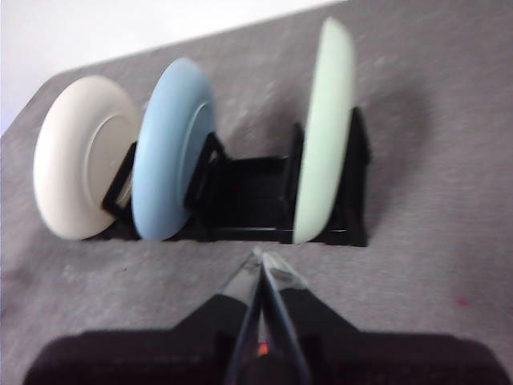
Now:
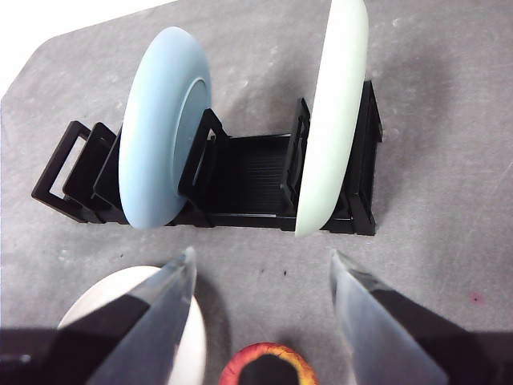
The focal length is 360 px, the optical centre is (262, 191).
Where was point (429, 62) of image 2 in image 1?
[411, 94]
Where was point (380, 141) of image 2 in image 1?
[370, 162]
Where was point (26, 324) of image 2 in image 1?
[25, 339]
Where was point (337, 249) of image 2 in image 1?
[331, 259]
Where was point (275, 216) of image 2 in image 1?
[274, 229]
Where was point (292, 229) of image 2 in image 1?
[290, 241]
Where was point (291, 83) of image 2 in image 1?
[286, 113]
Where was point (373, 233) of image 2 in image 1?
[365, 245]
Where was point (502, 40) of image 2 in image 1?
[476, 75]
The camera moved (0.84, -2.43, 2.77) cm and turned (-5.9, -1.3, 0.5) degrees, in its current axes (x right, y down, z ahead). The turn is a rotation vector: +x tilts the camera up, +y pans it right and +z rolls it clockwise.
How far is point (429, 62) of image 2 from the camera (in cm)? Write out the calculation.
In image 1: (411, 94)
Lens distortion: small
With the camera's turn undone = (411, 94) rotated by (5.9, 1.3, -0.5) degrees = (425, 50)
Parallax in y = 50 − 62 = -12 px
Pixels from centre = 50 − 191 = -141 px
Depth = (focal length × move down − pixels from centre × move ahead) / parallax = (360 × (-2.43) − (-141) × 2.77) / (-12) = (-874.8 − (-390.57)) / (-12) = -484.23 / (-12) = 40.4 cm
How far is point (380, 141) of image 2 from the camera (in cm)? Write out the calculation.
In image 1: (370, 162)
Lens distortion: small
With the camera's turn undone = (370, 162) rotated by (5.9, 1.3, -0.5) degrees = (380, 123)
Parallax in y = 123 − 141 = -18 px
Pixels from centre = 123 − 191 = -68 px
Depth = (focal length × move down − pixels from centre × move ahead) / parallax = (360 × (-2.43) − (-68) × 2.77) / (-18) = (-874.8 − (-188.36)) / (-18) = -686.44 / (-18) = 38.1 cm
